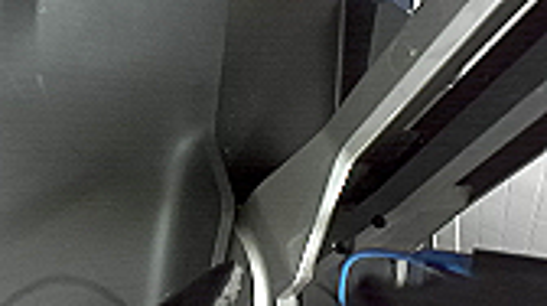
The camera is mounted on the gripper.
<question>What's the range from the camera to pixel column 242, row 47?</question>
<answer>~29.3cm</answer>
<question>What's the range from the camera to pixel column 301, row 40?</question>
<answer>~33.5cm</answer>
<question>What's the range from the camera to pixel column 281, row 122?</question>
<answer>~33.0cm</answer>
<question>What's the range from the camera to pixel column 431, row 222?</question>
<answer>~22.5cm</answer>
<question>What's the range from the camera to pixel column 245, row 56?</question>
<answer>~29.6cm</answer>
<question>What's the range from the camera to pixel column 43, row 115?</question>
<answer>~18.2cm</answer>
